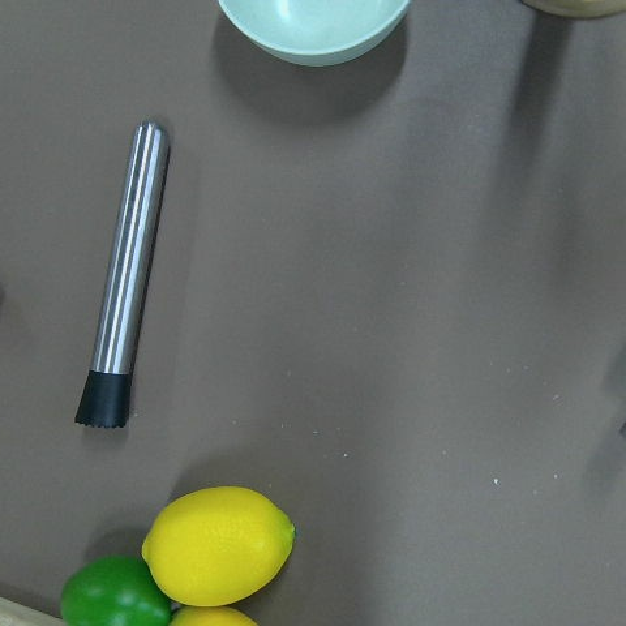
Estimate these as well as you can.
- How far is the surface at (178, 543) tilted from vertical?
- 78°.
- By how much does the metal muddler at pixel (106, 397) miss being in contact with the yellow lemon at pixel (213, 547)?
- 6.4 cm.
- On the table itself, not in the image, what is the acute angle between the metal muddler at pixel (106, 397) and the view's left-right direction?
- 82°.
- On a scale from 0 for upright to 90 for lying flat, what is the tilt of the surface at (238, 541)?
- 69°.
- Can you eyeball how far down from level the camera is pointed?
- 81°.
